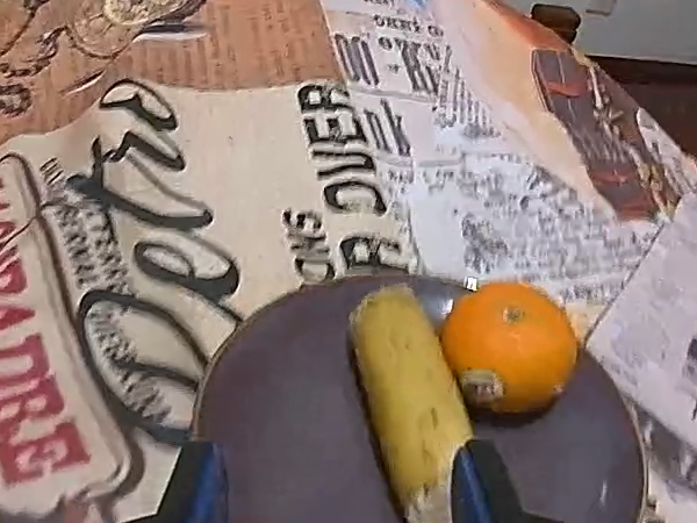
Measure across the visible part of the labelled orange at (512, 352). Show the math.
Real size ≈ 6.1 cm
Edges: (480, 286), (541, 409)
Apparent size = √((541 − 480)² + (409 − 286)²) = 137 px
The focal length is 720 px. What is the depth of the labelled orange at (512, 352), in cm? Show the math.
Distance from the camera = focal length × real size ÷ apparent size = 720 × 6.1 ÷ 137 = 32.1 cm
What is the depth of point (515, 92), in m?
0.583
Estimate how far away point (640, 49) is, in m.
1.873
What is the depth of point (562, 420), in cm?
32.0
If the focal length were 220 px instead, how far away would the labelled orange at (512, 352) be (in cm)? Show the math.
Distance from the camera = focal length × real size ÷ apparent size = 220 × 6.1 ÷ 137 = 9.8 cm
